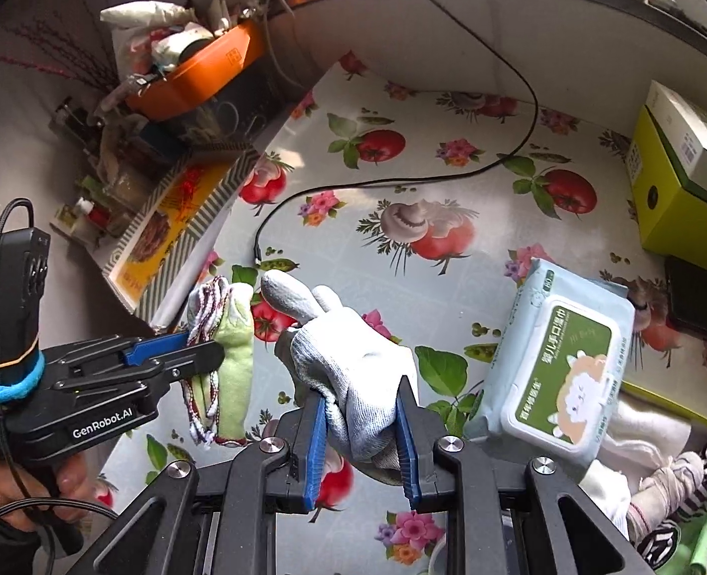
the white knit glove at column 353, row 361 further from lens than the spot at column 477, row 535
Yes
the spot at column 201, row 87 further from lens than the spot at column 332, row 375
Yes
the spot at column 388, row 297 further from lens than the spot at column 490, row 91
No
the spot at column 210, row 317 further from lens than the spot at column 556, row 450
Yes
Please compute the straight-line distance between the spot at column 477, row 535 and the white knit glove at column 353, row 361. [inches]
Roughly 2.9 in
